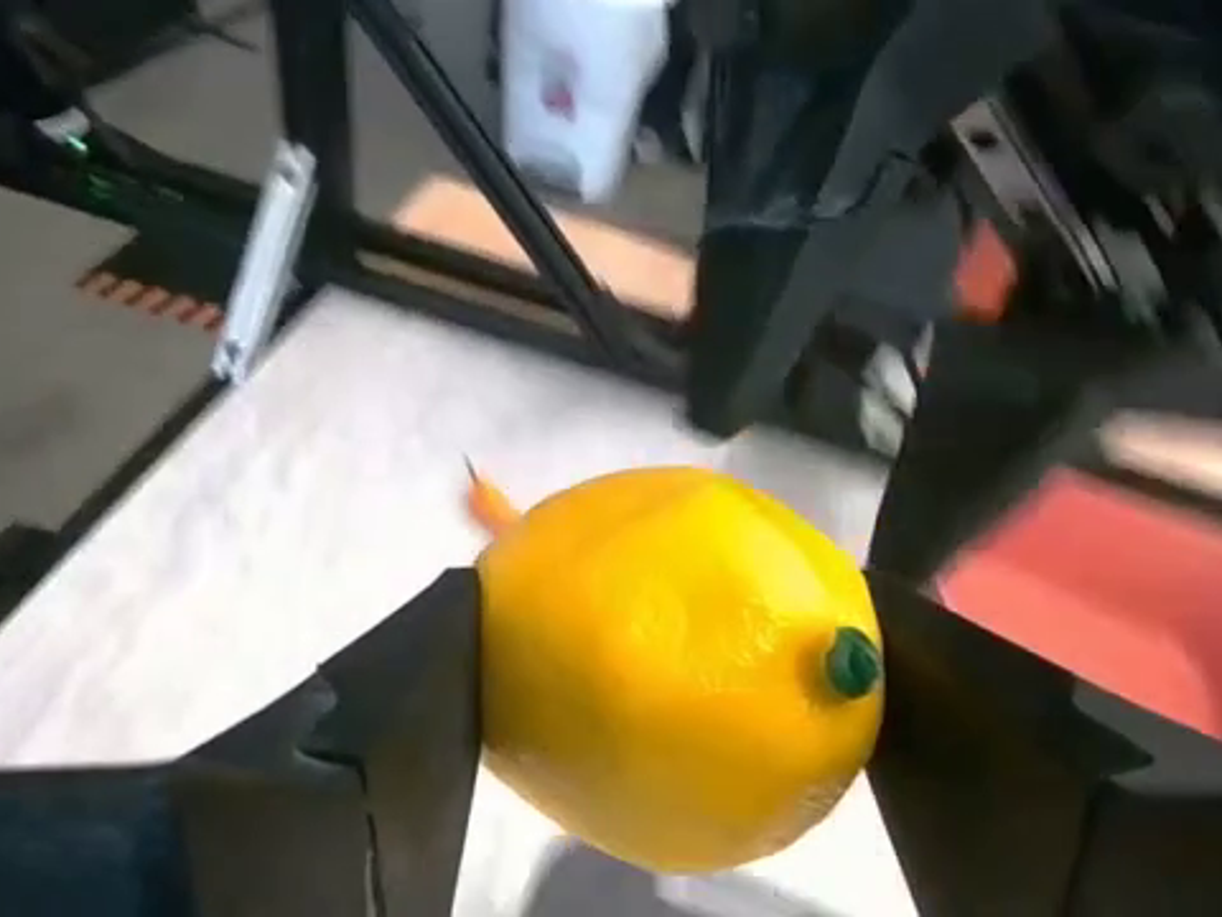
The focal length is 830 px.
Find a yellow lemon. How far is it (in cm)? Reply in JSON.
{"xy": [683, 671], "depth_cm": 8.3}
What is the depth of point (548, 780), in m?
0.091
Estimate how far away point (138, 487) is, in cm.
44.7
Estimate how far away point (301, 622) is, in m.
0.412
